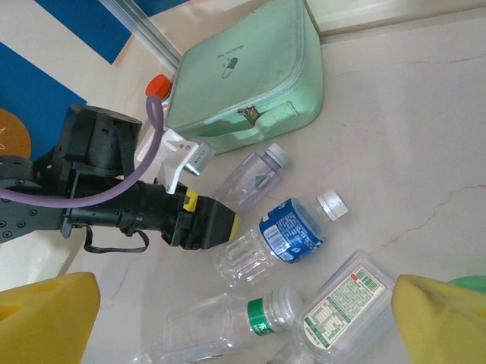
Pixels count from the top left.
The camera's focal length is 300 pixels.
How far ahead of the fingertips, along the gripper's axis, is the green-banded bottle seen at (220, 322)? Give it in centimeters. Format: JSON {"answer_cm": 14.4}
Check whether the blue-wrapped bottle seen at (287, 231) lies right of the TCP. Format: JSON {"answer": true}
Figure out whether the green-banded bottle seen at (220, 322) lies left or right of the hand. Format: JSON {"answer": "left"}
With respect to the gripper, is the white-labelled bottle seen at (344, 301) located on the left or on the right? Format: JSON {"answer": "right"}
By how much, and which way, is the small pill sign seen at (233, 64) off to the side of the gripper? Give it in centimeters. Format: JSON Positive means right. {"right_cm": -1.9}
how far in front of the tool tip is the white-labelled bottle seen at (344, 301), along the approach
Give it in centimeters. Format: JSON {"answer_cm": 11.1}
